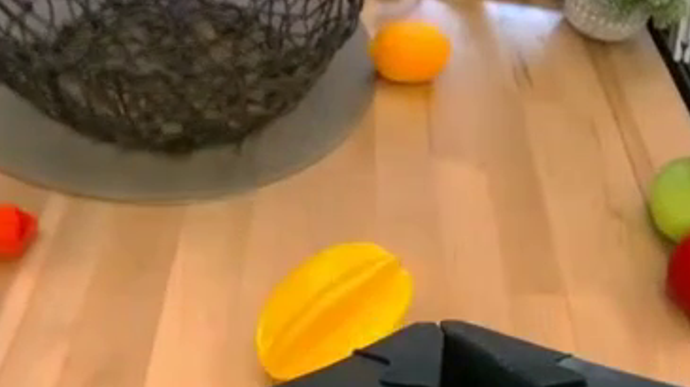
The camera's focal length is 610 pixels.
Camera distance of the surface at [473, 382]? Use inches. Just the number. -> 3.2
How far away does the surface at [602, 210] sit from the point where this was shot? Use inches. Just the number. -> 20.2
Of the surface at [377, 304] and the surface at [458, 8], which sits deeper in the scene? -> surface at [458, 8]
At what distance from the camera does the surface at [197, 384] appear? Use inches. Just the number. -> 14.5
